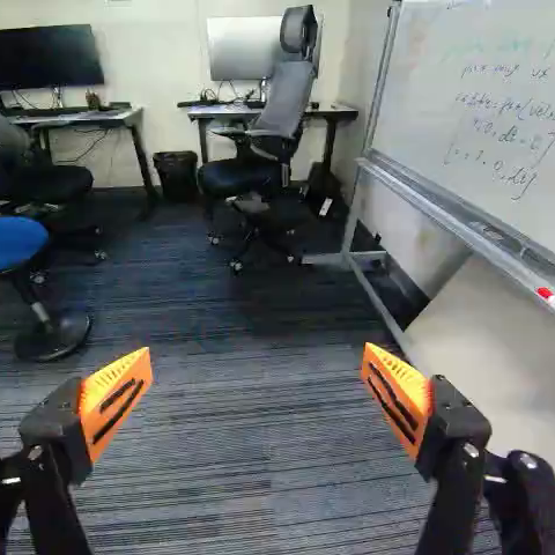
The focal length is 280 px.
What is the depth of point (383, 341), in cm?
129.3
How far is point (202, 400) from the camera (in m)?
1.079
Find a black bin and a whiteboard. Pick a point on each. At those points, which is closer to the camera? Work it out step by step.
Black bin: pixel (175, 167), depth ~ 238.8 cm
Whiteboard: pixel (495, 112), depth ~ 67.7 cm
Comparison: 67.7 < 238.8
Closer: whiteboard
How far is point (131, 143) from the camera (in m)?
2.507
